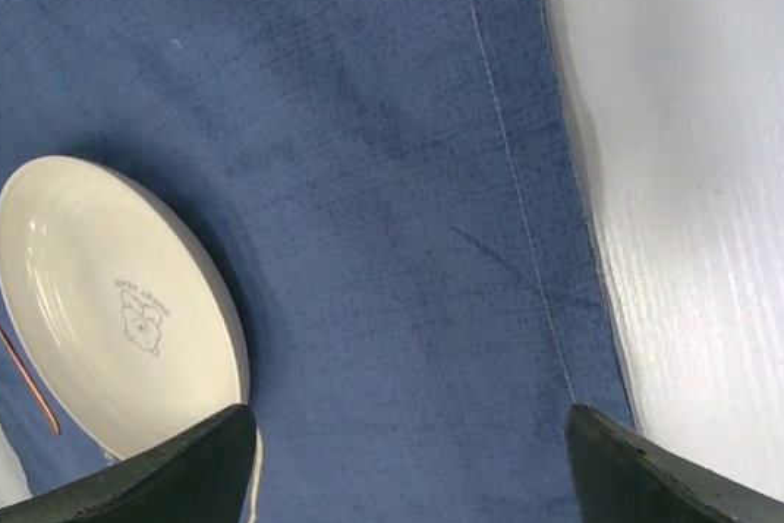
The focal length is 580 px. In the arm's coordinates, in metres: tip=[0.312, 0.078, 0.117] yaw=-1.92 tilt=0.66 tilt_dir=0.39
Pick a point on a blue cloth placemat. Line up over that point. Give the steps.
Blue cloth placemat: at (353, 138)
Where the gripper would land: (526, 298)
Gap right in the picture ≈ -0.078 m
Gap up in the picture ≈ 0.058 m
Picture right, in the arm's axes = (cos(yaw), sin(yaw)) = (cos(-1.92), sin(-1.92)) = (-0.342, -0.940)
Picture up, in the arm's axes = (-sin(yaw), cos(yaw)) = (0.940, -0.342)
Move = gap right · picture right + gap up · picture up = -0.078 · (-0.342, -0.940) + 0.058 · (0.940, -0.342) = (0.081, 0.053) m
Target = tip + move = (0.312, 0.078) + (0.081, 0.053) = (0.393, 0.131) m
Length of the move = √(0.081² + 0.053²) = 0.097 m
Lined up before the move (within 0.02 m)? 0.097 ≥ 0.02, so no
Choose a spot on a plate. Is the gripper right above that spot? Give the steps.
Plate: at (122, 311)
Where the gripper would land: (526, 298)
Gap right in the picture ≈ -0.250 m
Gap up in the picture ≈ -0.051 m
Picture right, in the arm's axes = (cos(yaw), sin(yaw)) = (cos(-1.92), sin(-1.92)) = (-0.342, -0.940)
Picture up, in the arm's axes = (-sin(yaw), cos(yaw)) = (0.940, -0.342)
Move = gap right · picture right + gap up · picture up = -0.250 · (-0.342, -0.940) + (-0.051) · (0.940, -0.342) = (0.038, 0.252) m
Target = tip + move = (0.312, 0.078) + (0.038, 0.252) = (0.350, 0.330) m
Length of the move = √(0.038² + 0.252²) = 0.255 m
Lined up (within 0.02 m)? 0.255 ≥ 0.02, so no
